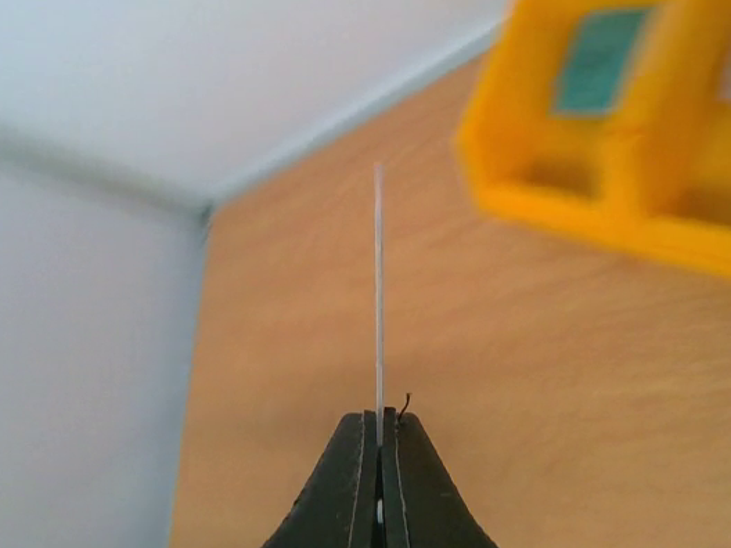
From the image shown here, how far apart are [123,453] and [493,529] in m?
0.577

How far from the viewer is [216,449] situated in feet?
2.197

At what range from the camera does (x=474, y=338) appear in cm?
42.8

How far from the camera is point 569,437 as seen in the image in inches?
13.95

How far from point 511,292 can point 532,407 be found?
8.6cm

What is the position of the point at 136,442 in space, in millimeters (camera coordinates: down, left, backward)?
(237, 323, -781)

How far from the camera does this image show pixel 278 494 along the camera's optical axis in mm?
562

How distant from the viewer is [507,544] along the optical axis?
0.370m

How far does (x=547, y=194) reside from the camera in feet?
1.205

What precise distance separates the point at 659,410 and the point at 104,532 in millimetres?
707

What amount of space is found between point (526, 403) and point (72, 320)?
2.101 feet

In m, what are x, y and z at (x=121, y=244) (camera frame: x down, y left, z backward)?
(-0.046, 0.371, -0.830)

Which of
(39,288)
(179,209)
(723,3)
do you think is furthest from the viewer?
(179,209)

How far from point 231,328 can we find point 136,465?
252mm

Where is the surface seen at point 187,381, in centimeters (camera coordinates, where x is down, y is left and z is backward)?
(14.9, 24.8, -76.9)

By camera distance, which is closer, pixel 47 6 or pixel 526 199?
pixel 526 199

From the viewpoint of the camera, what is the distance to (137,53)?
1.751 ft

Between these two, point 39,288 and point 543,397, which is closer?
point 543,397

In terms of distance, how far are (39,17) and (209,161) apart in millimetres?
273

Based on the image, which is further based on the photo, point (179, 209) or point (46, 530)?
point (179, 209)

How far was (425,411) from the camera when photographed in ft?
1.466

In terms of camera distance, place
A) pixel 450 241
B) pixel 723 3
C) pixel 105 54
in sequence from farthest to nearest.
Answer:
1. pixel 105 54
2. pixel 450 241
3. pixel 723 3

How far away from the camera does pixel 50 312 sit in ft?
2.432
